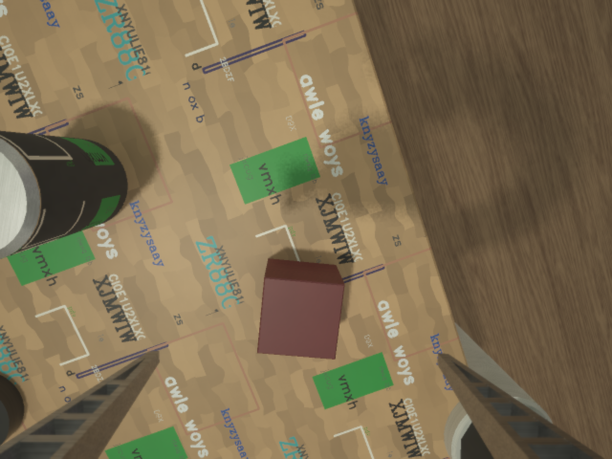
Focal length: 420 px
When you look at this picture and think about how far things are from the camera, which would you say is nearer, the block at (300, 309) or the spot at (493, 351)?
the block at (300, 309)

When you look at this picture and think about how far things are from the camera, which would you say is nearer, the spot at (264, 309) or the can at (54, 188)?
the can at (54, 188)

When you look at this picture and think about how far things are from the camera, which would you say is nearer, the spot at (374, 238) or the spot at (563, 295)?
the spot at (374, 238)

i need the depth for the spot at (54, 249)
approximately 32.7cm

Give me the depth of the spot at (309, 239).
approximately 33.4cm

Find the distance between the spot at (34, 76) and the camera.
approximately 30.6cm

What is the direct line distance between the can at (54, 188) and the spot at (54, 249)?
approximately 13.3cm

